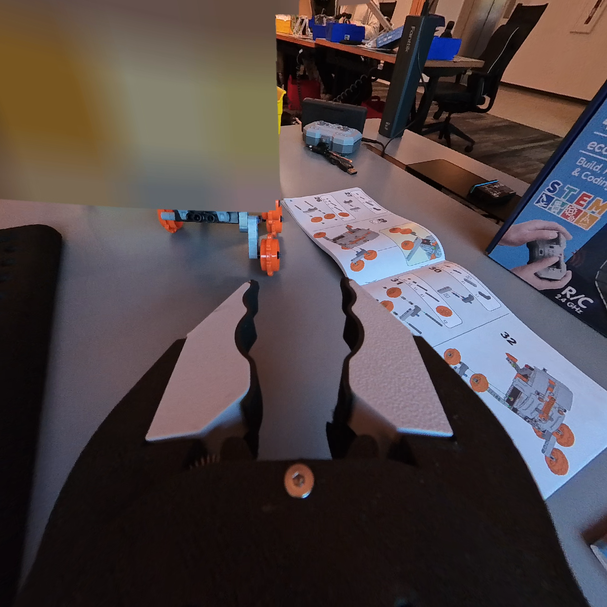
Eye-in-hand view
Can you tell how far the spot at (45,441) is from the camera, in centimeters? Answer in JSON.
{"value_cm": 15.0}
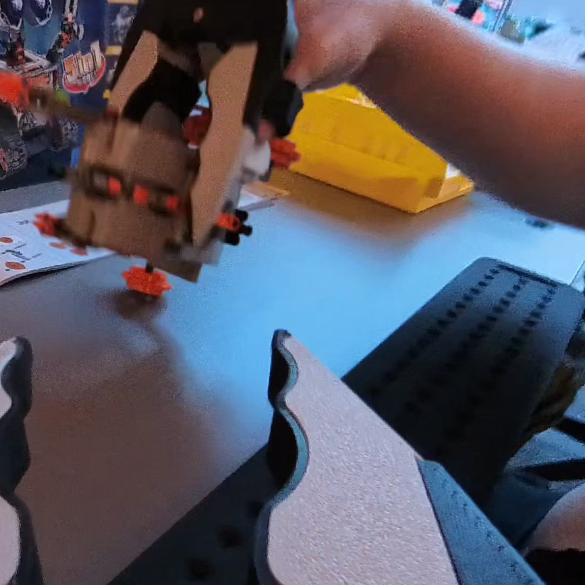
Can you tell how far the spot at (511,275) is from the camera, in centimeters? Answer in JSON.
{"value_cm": 57.6}
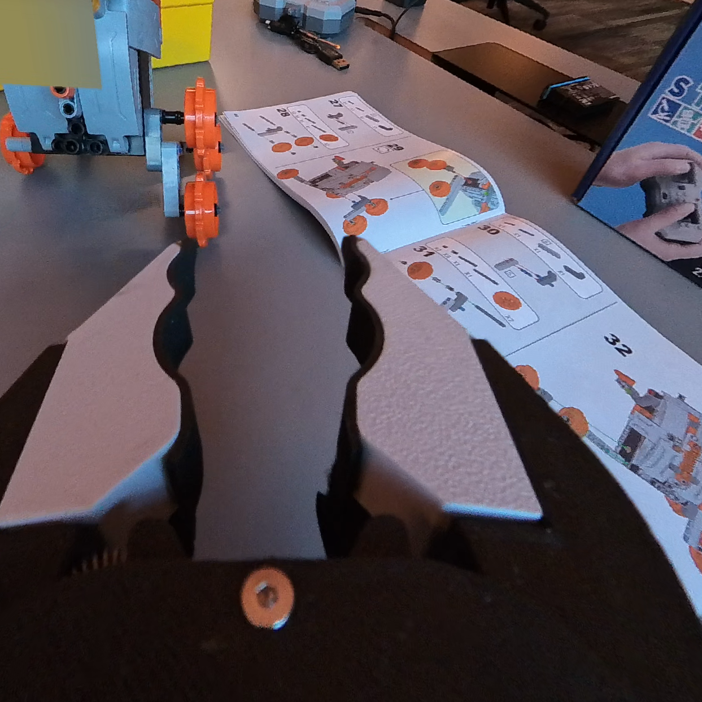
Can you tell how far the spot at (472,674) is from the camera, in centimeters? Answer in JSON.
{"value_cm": 5.3}
